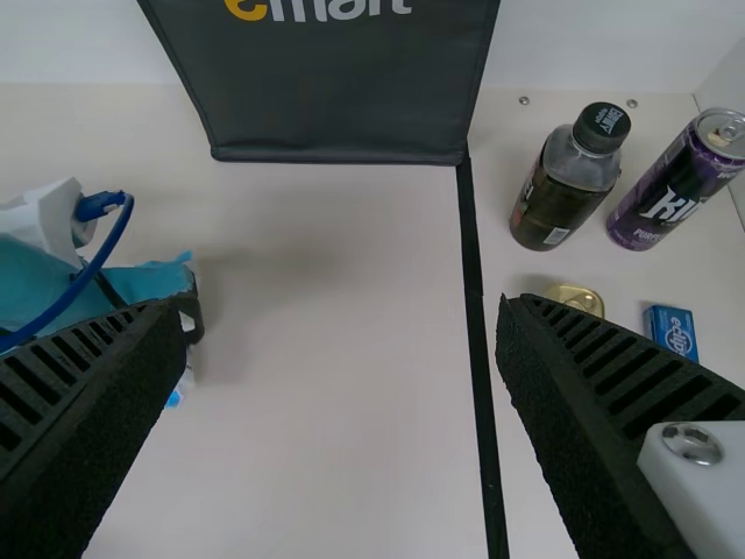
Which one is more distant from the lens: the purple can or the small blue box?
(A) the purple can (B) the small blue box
(B)
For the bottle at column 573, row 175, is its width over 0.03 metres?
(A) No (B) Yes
(B)
